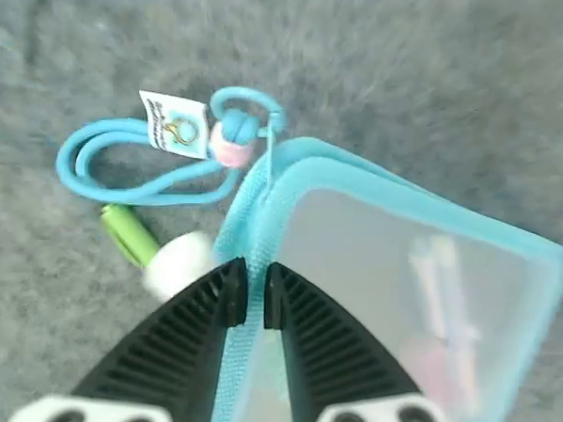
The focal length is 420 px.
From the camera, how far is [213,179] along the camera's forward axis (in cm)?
21.2

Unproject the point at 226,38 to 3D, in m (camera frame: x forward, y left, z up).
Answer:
(0.195, 0.025, 0.080)

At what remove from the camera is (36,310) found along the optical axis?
21.9 cm

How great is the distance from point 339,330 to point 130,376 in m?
0.05

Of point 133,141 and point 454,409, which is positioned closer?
point 133,141

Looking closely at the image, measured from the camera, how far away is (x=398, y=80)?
0.685 ft

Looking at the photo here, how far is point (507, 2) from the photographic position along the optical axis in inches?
8.03

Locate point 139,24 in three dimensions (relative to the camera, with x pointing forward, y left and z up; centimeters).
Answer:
(19.0, 6.3, 8.3)

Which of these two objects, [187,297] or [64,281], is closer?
[187,297]

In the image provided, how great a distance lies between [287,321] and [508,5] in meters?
0.19

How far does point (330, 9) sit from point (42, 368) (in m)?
0.23

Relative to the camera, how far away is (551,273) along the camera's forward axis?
245mm

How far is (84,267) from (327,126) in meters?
0.14

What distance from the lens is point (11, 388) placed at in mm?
228

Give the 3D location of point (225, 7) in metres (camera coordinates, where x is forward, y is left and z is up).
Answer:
(0.192, 0.025, 0.092)

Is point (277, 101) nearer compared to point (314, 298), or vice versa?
point (314, 298)

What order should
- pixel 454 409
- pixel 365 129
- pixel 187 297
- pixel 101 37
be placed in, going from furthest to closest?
1. pixel 454 409
2. pixel 365 129
3. pixel 101 37
4. pixel 187 297

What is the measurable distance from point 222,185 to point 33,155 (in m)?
0.09

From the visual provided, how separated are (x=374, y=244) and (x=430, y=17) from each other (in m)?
0.11

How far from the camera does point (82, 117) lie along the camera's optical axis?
19.8 centimetres

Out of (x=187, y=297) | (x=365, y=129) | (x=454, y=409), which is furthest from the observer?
(x=454, y=409)

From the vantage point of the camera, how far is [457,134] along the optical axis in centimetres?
21.9

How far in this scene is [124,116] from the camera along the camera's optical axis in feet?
0.66
